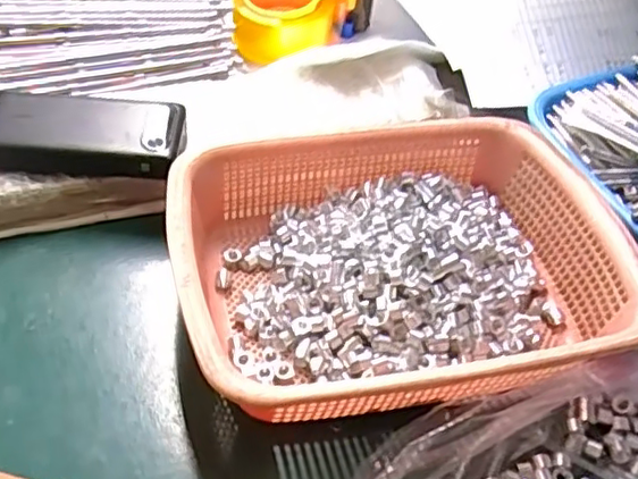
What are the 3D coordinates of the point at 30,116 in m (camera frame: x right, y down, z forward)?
(-0.223, -0.095, 0.514)

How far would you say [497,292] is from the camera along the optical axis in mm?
490

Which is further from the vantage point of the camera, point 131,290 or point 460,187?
point 460,187

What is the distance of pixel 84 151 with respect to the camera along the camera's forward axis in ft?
1.633

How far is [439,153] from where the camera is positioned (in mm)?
551

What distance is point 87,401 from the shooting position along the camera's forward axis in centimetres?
42.9

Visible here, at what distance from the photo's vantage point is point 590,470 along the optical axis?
43.6 cm

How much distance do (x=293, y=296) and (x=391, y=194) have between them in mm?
119

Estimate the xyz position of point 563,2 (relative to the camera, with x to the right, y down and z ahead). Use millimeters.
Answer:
(237, -231, 691)

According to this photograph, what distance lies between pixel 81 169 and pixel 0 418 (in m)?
0.189

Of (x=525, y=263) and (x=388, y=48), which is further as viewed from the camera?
(x=388, y=48)

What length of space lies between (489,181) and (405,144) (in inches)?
3.07

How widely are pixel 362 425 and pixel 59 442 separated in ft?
0.617

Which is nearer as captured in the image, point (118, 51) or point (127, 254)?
point (127, 254)

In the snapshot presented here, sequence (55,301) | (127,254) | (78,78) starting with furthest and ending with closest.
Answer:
(78,78), (127,254), (55,301)

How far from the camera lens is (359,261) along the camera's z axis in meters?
0.472

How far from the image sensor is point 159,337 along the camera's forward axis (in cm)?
46.8

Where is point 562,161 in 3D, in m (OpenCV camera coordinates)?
(0.179, -0.058, 0.528)

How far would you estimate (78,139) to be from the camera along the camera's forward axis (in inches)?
19.81

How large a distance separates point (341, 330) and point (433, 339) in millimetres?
59

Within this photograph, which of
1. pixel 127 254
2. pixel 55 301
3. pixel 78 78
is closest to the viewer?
pixel 55 301

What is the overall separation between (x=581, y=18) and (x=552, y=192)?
0.253 metres

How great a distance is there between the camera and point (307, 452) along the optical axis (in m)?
0.431
